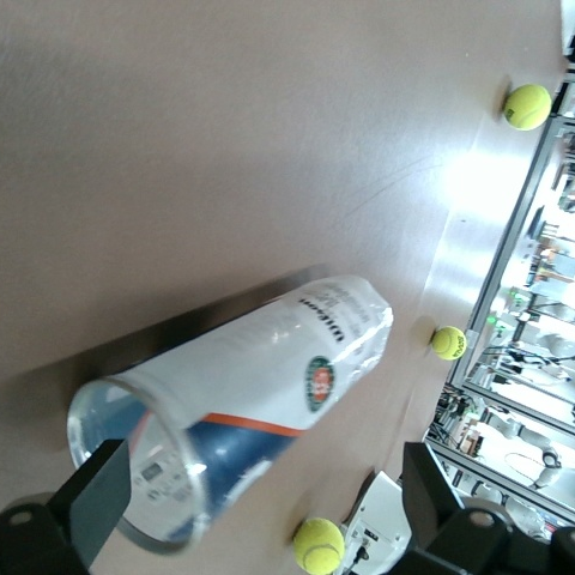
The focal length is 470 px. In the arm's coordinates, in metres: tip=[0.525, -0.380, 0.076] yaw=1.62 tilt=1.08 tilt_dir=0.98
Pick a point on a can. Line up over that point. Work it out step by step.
Can: pixel (210, 410)
Spot straight below the gripper: (191, 424)
Gap right in the image ≈ 0.011 m
Gap up in the image ≈ -0.005 m (measured parallel to the ground, though from here the point appears above the landing spot)
Image right, in the arm's axes = (cos(yaw), sin(yaw)) = (cos(1.62), sin(1.62)) = (-0.049, 0.999)
Image up, in the arm's axes = (-sin(yaw), cos(yaw)) = (-0.999, -0.049)
Move = gap right * image right + gap up * image up = 0.011 * (-0.049, 0.999) + (-0.005) * (-0.999, -0.049) = (0.004, 0.011) m
Target = tip + move = (0.525, -0.380) + (0.004, 0.011) = (0.529, -0.369) m
Distance to move = sqrt(0.004^2 + 0.011^2) = 0.012 m
Already lined up (within 0.02 m)? 0.012 < 0.02, so yes
